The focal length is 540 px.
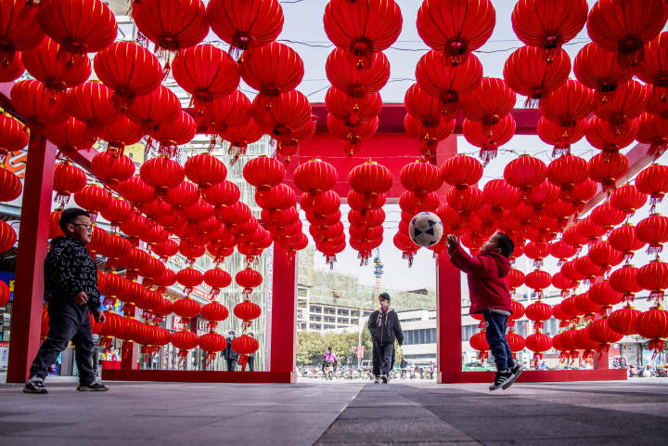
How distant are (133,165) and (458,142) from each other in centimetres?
752

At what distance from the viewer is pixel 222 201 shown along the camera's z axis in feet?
28.7

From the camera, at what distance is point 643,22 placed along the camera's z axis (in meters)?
4.57

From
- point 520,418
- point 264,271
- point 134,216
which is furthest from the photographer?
point 264,271

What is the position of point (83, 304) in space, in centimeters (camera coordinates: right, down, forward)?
(-217, 70, 464)

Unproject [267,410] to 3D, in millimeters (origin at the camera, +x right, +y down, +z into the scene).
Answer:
(-371, 1047, 3002)

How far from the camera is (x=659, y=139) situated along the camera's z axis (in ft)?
22.6

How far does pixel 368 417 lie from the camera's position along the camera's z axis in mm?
2461

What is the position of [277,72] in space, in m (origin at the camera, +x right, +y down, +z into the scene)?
(-0.56, -1.50, 5.37)

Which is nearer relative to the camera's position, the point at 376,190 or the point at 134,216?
the point at 376,190

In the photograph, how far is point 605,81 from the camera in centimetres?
558

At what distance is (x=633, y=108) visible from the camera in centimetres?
624

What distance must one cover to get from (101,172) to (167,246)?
3.73 metres

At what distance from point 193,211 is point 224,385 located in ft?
10.1

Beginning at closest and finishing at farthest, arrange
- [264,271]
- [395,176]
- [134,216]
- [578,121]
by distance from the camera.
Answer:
[578,121] → [134,216] → [395,176] → [264,271]

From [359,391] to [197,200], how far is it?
15.6 feet

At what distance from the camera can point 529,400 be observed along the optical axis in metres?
3.48

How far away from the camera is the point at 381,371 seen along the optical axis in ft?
34.1

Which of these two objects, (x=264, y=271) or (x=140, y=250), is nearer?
(x=140, y=250)

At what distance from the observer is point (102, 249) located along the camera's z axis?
9281mm

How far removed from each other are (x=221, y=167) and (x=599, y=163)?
5.44 metres

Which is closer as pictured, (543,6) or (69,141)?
(543,6)

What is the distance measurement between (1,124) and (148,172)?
1.87m
